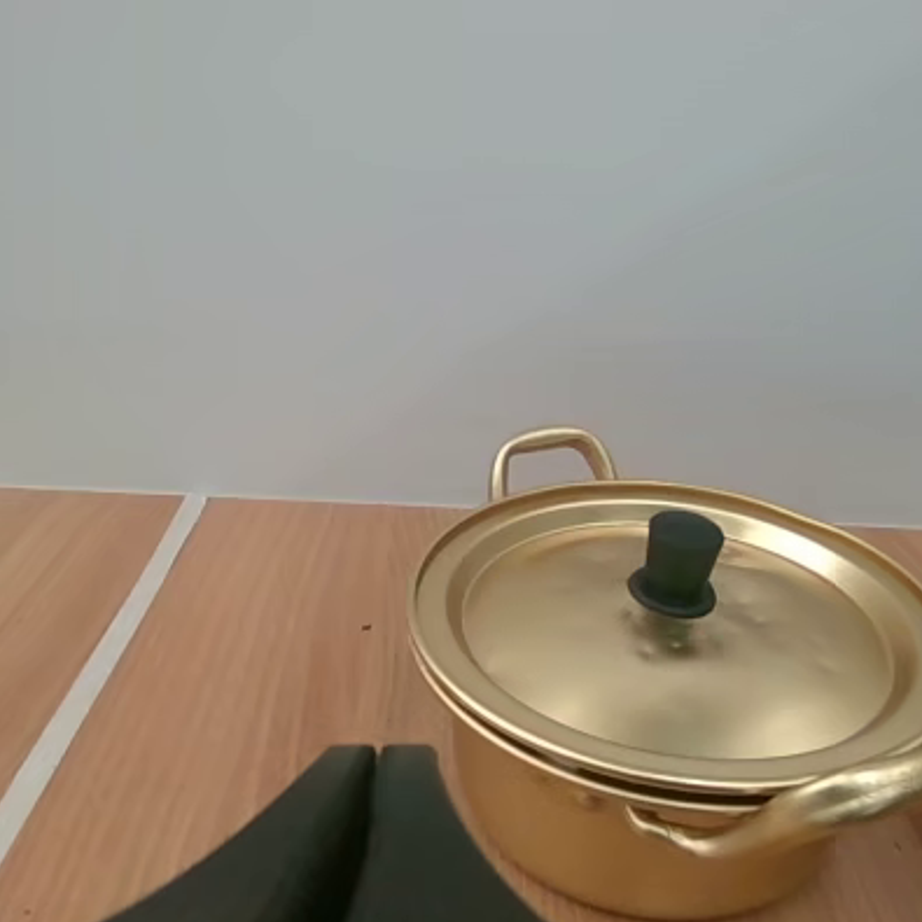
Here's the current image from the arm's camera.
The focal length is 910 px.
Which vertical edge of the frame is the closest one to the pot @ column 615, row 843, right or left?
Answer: Right
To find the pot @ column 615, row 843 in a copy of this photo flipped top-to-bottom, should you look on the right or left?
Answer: Right
